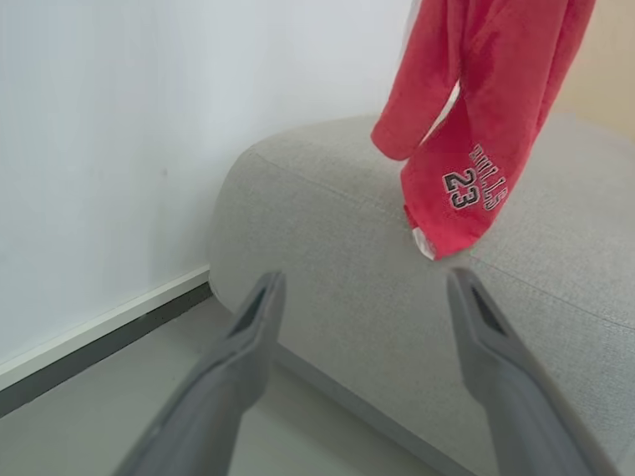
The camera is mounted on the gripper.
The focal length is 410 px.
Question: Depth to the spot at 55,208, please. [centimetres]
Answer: 45.3

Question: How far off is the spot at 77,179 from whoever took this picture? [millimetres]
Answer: 460

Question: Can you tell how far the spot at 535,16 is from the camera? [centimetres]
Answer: 27.1

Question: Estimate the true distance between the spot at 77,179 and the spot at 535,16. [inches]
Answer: 18.1

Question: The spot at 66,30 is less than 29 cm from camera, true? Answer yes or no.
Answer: No

